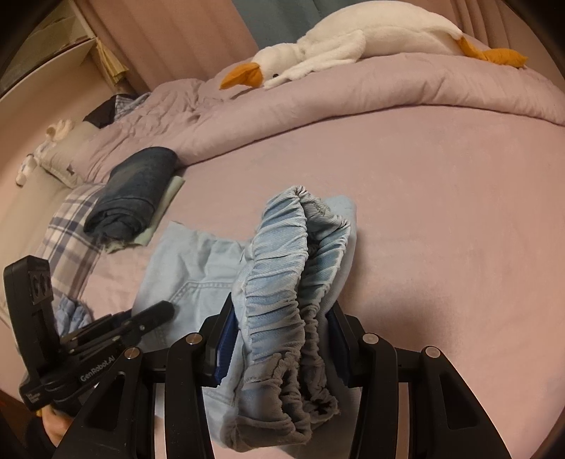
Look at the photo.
Operator: Any bunched elastic waistband in view?
Robot: yes
Operator: Tell me the distance from the viewpoint to pixel (x=196, y=120). Round it.
Robot: 0.46 m
Operator: Is pixel (x=399, y=94) nearer than 0.13 m to the camera or not?
Robot: no
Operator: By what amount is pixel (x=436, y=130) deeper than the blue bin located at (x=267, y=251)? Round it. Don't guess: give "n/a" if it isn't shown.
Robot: n/a
